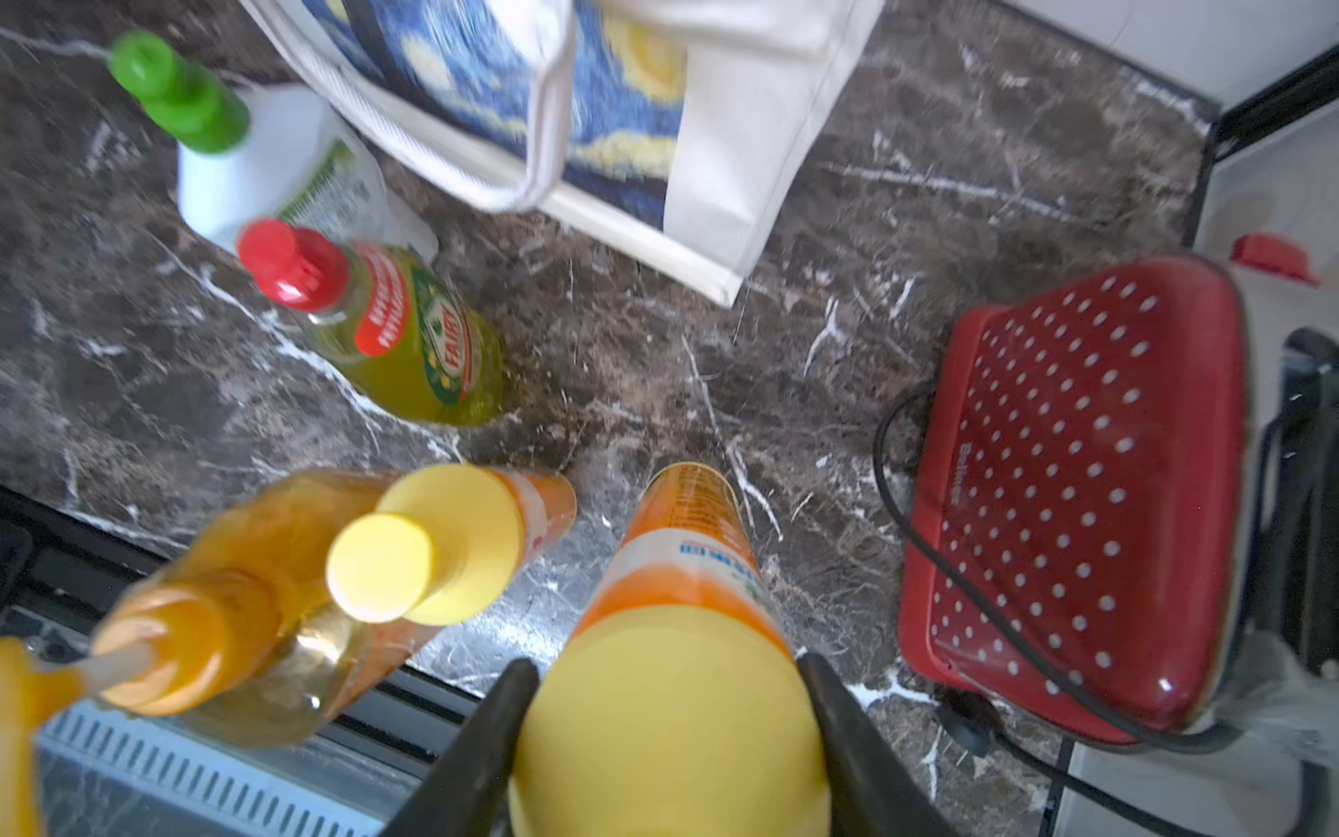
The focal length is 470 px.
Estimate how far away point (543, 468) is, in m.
0.362
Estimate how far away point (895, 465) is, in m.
0.389
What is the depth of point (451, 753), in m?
0.069
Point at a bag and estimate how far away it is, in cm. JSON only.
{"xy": [657, 106], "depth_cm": 23.1}
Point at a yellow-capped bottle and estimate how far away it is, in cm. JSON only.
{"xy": [425, 559], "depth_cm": 12.9}
